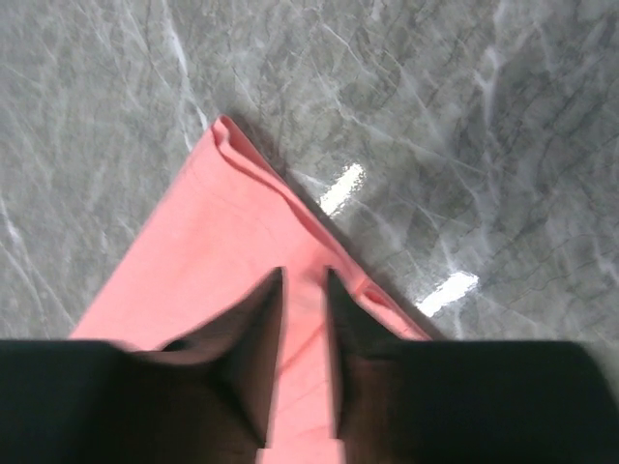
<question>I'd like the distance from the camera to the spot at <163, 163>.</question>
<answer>21.3 centimeters</answer>
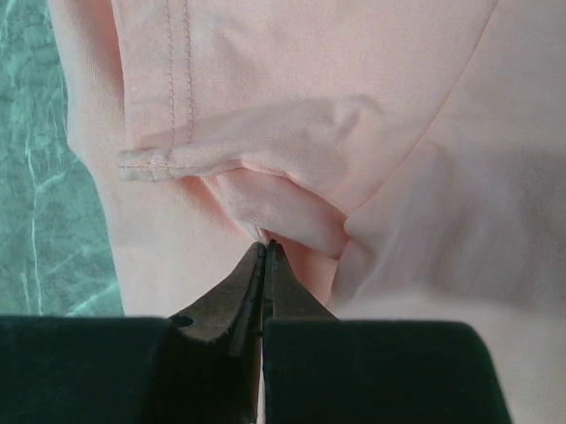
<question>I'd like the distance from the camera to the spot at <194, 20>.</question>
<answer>14.2 centimeters</answer>
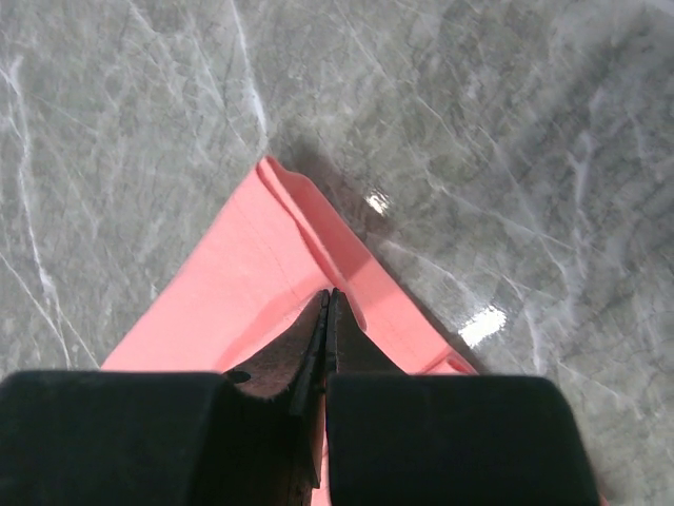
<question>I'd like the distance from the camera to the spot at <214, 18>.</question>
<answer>19.5 centimeters</answer>
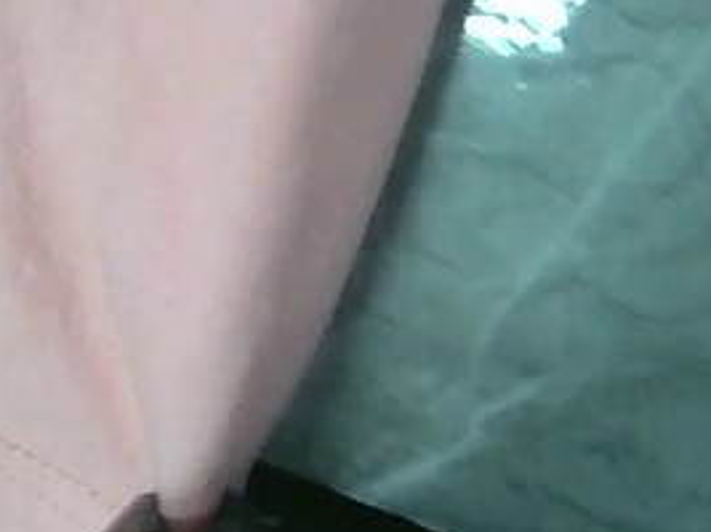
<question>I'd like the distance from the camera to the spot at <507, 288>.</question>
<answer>12.0 centimeters</answer>
